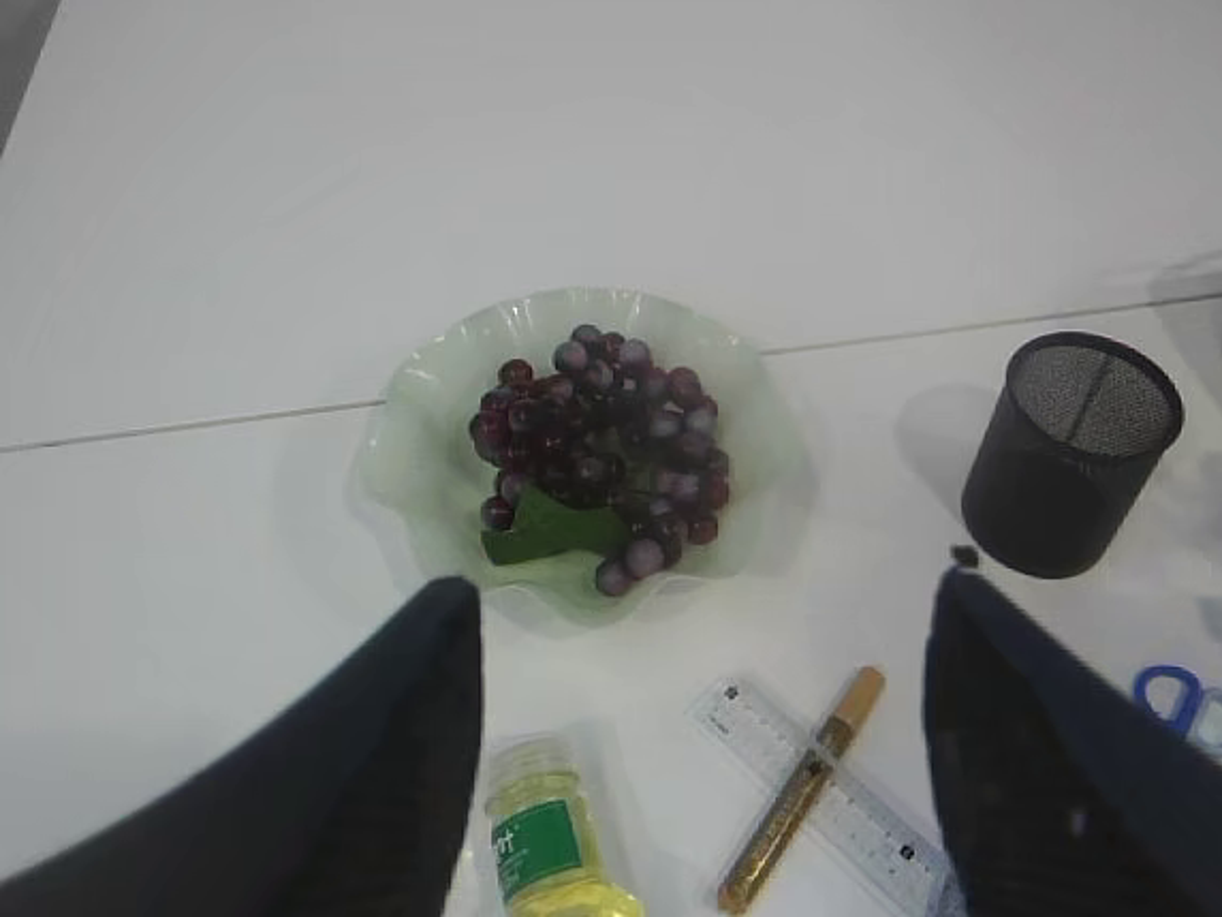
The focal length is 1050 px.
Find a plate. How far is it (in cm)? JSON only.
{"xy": [419, 467], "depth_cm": 54.6}
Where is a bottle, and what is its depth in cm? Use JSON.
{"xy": [547, 858], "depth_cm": 40.4}
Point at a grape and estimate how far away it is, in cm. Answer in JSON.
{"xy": [496, 511], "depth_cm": 52.6}
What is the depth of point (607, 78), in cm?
86.3
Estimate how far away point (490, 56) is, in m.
0.876
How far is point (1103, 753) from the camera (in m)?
0.081
